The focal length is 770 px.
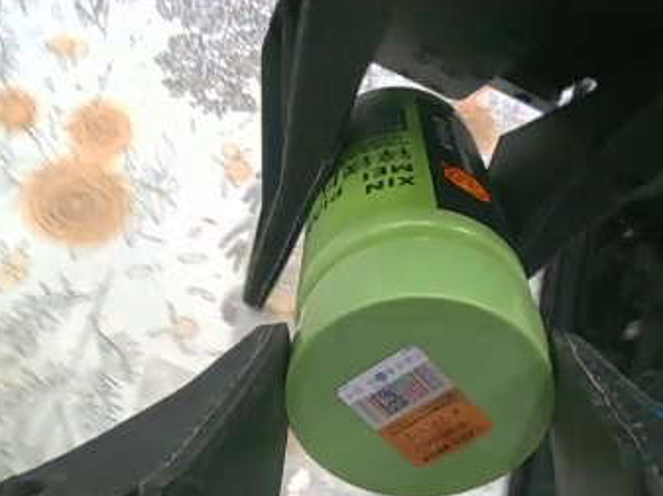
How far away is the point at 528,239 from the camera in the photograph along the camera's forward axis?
190mm

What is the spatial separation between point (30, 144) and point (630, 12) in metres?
0.298

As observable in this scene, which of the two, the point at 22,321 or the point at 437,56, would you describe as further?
the point at 22,321

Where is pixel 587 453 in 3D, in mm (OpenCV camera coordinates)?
(37, 30, 108)

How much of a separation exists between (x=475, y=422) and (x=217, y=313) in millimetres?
239

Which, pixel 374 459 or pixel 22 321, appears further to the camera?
pixel 22 321

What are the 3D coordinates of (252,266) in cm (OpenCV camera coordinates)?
(-2.0, 0.5, 20.3)

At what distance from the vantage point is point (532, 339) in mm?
130

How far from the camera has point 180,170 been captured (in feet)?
1.283

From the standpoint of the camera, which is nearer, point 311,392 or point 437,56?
point 311,392

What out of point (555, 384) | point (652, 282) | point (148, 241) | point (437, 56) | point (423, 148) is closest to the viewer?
point (555, 384)

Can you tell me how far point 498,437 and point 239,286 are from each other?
245 mm

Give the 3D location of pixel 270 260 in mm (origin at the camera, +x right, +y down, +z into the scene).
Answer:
(-15, 3, 198)

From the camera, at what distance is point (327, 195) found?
0.582ft

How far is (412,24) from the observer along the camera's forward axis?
0.197m

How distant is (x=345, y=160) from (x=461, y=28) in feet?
0.146

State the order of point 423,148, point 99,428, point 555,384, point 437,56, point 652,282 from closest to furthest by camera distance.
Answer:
point 555,384 < point 423,148 < point 437,56 < point 99,428 < point 652,282

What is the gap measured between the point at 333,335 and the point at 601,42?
0.311 feet

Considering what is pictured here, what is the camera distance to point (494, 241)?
15.1cm

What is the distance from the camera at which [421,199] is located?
0.154 metres

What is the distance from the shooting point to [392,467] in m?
0.146

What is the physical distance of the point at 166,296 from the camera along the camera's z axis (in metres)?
0.361

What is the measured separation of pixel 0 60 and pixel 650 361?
14.54 inches
